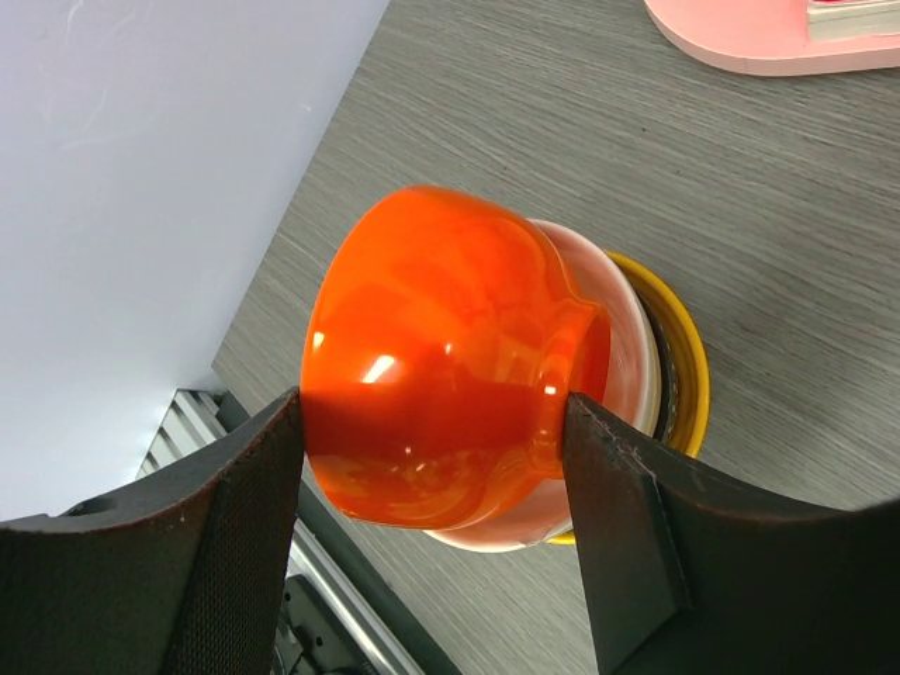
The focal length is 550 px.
**Tell the distance of the fingers tips to the yellow bowl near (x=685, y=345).
[1] 0.155 m
[2] 0.223 m
[3] 0.321 m
[4] 0.108 m**
4

